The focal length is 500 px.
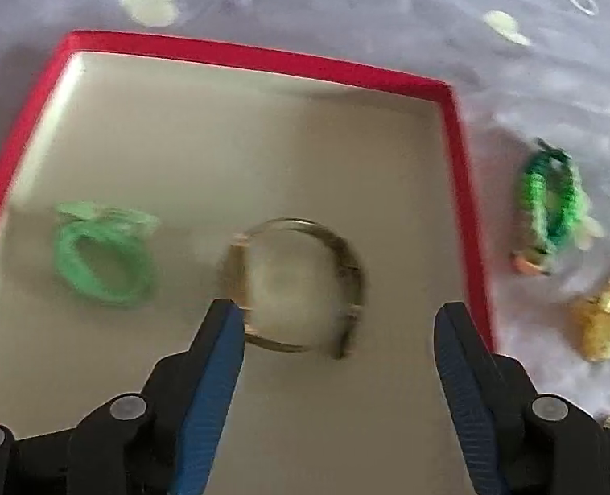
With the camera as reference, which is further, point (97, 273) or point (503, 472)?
point (97, 273)

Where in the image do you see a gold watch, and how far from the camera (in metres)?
(297, 286), 0.211 metres

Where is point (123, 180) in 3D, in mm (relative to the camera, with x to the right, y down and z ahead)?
(-84, -29, 219)

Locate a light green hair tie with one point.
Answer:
(103, 255)

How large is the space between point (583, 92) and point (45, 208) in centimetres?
34.8

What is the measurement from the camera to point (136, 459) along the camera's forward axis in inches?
2.88

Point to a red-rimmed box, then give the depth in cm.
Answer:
[462, 175], 22.5 cm

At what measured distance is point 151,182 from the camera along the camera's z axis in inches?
8.70

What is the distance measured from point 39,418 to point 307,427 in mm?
105

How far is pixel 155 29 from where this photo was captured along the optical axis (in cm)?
26.3

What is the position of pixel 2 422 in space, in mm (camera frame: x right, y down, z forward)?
(-118, 72, 161)

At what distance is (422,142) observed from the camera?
253 mm

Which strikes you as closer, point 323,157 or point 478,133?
point 323,157

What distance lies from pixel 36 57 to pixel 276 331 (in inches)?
7.59

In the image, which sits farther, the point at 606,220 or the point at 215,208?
the point at 606,220

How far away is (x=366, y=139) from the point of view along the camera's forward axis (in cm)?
25.0

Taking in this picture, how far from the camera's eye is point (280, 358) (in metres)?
0.197

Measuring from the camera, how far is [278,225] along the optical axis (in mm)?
213

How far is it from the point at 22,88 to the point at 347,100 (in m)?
0.174

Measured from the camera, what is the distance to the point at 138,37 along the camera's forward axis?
0.229 metres
